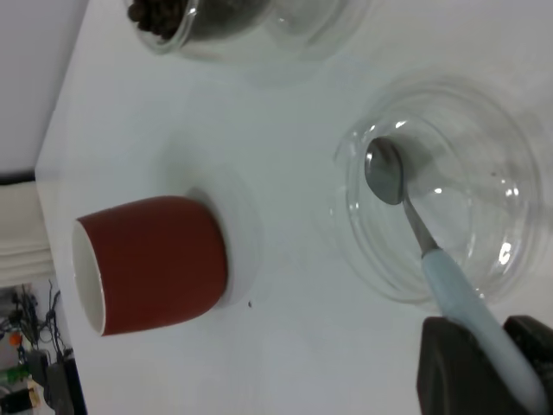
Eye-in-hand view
Suppose a camera move to centre the red cup is too small. Which side of centre will the red cup still be on, right or left?
(a) left (b) right
a
Which side of the red cup do I nudge, right or left, so it ends up farther from the middle of the image?
(a) right (b) left
a
